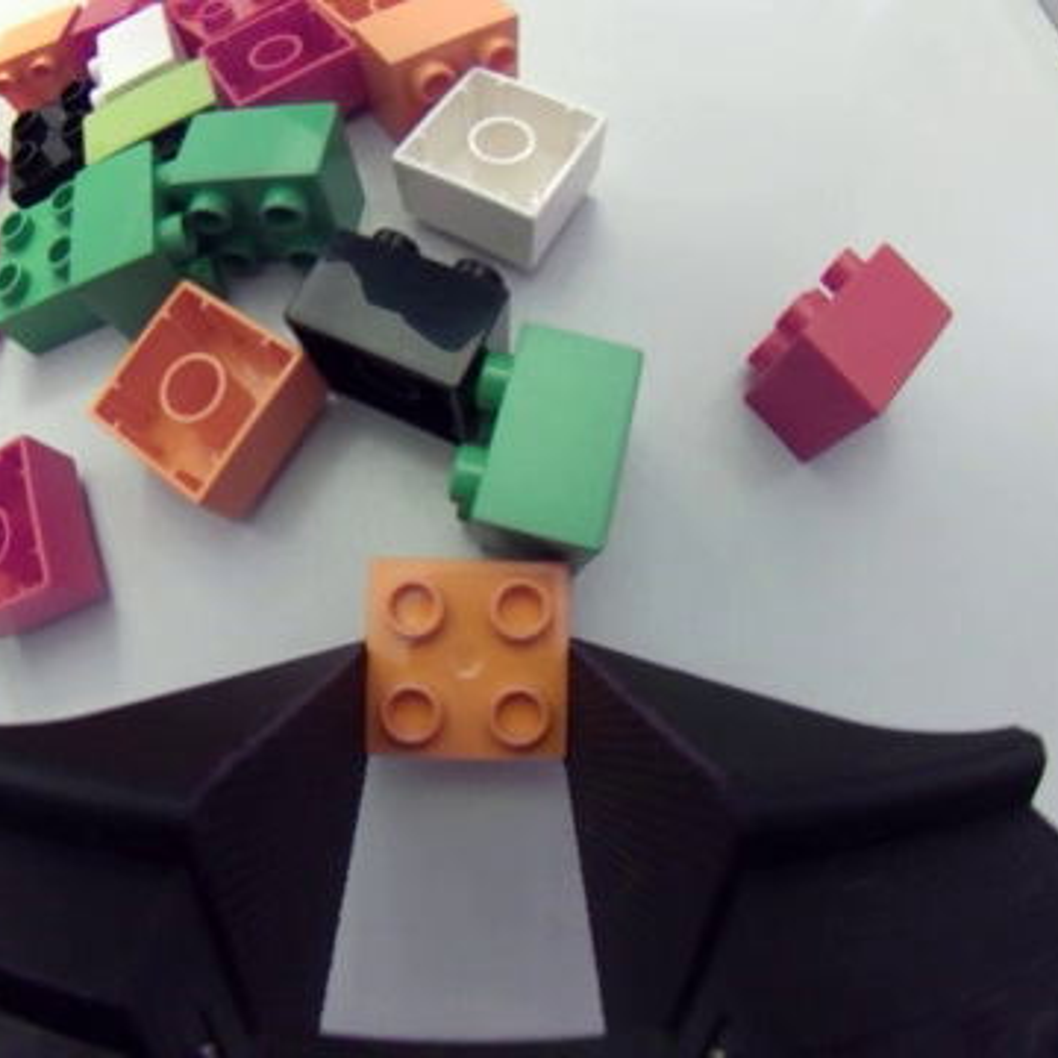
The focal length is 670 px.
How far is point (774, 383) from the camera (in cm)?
11.3
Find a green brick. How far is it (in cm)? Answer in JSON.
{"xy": [551, 436], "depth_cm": 9.4}
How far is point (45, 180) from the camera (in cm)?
13.3
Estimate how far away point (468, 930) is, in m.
0.105
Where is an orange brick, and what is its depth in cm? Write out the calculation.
Pixel: (468, 653)
Edges: (467, 559), (467, 759)
Apparent size = 759 - 559 = 200 px
True size ≈ 3.1 cm
Depth = focal length × true size / apparent size = 670 × 3.1 / 200 = 10.4 cm
